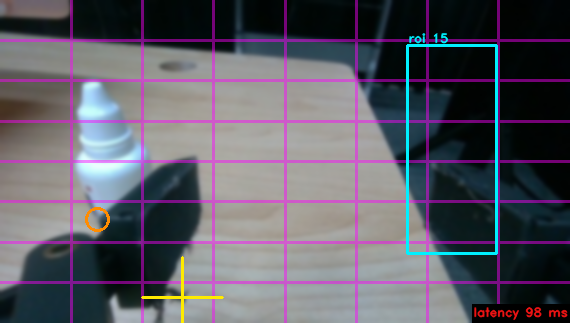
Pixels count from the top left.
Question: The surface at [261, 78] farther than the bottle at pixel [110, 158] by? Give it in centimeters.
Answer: ~25.4 cm

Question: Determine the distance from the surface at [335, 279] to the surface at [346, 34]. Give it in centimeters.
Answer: ~148.2 cm

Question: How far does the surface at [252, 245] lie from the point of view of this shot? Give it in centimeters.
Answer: ~16.0 cm

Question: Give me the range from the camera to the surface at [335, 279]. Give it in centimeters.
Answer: ~14.7 cm

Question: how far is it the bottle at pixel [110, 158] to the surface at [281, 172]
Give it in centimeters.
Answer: ~11.6 cm

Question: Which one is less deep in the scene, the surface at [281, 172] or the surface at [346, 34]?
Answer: the surface at [281, 172]

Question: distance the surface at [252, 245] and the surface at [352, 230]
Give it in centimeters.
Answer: ~6.0 cm

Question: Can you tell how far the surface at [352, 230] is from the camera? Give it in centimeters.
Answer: ~17.4 cm

